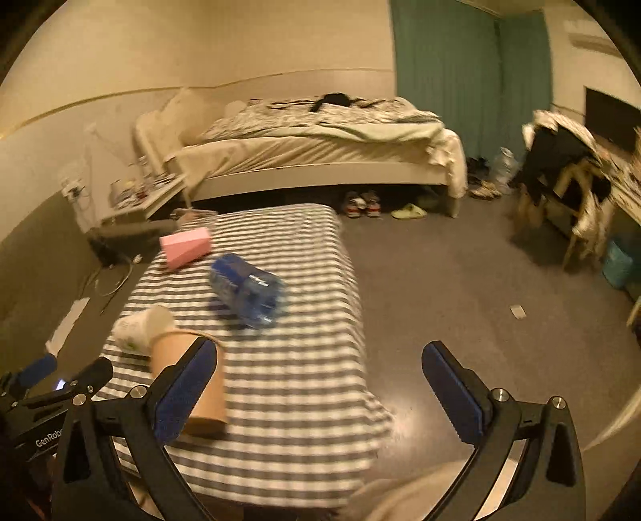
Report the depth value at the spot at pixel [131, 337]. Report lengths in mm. Maybe 234 millimeters.
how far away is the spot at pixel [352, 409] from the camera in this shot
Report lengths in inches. It's 8.6 inches away.
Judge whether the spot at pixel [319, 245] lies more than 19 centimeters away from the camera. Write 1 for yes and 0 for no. 1
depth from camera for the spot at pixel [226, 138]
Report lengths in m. I'd say 1.362 meters.
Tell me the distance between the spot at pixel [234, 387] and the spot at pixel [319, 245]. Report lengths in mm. Around 288 millimeters.
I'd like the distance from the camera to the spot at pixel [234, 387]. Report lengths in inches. Around 9.6 inches.
